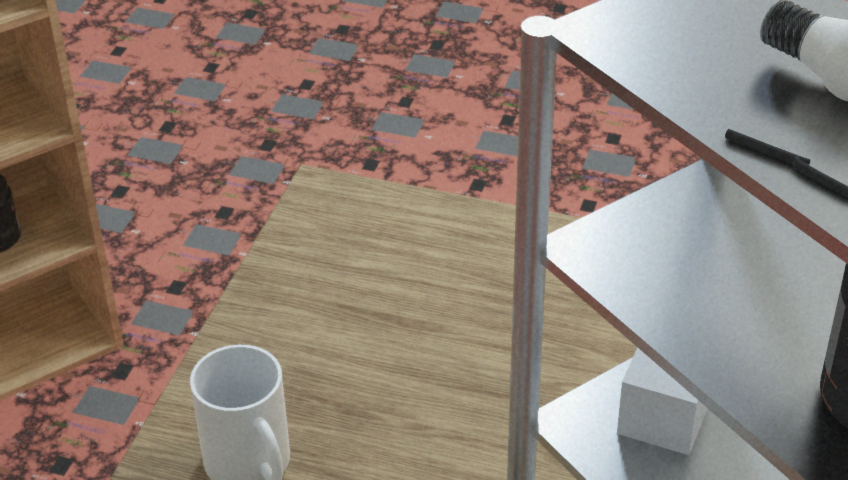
From where this photo was taken, how far away is the cube near (657,407)? Round it.

1.0 m

Farther one, the mug near (246,429) or the surface at (788,411)?

the mug near (246,429)

Estimate the distance between the camera and the surface at (309,264). Round it.

1.7 m

Estimate the real-world distance between the cube near (657,407) and the surface at (235,419). Round it.

0.5 m

